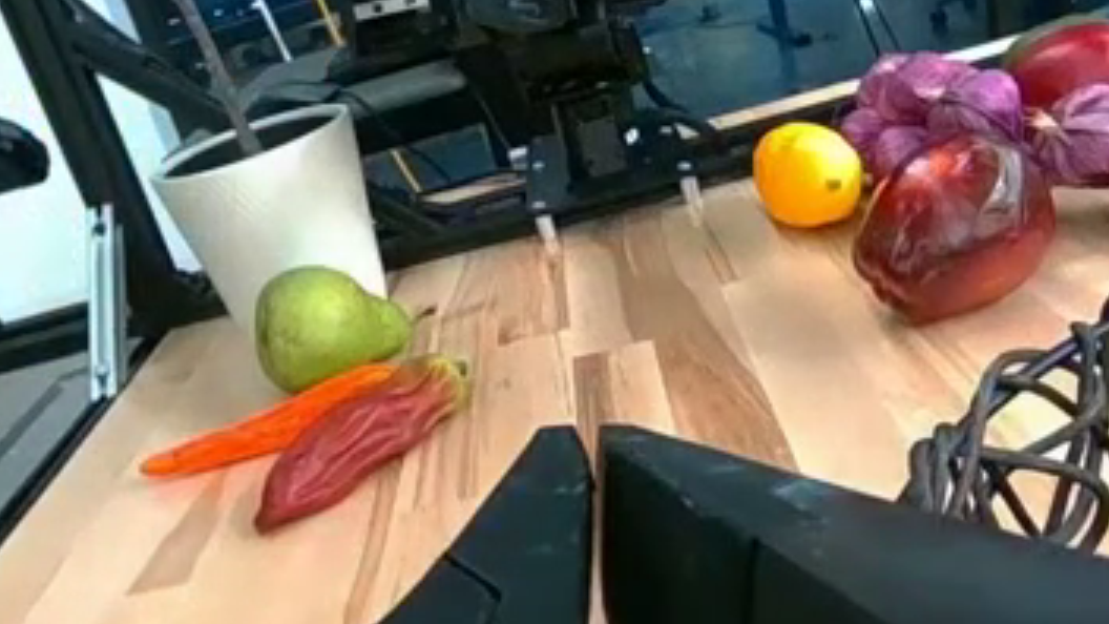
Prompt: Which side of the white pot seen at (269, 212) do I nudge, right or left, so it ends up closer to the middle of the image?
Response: left

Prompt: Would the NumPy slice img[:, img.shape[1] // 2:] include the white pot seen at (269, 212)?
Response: no

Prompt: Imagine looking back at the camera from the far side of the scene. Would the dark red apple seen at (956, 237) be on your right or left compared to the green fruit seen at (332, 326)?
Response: left

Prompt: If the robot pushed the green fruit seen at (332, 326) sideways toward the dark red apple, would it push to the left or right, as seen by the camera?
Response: right

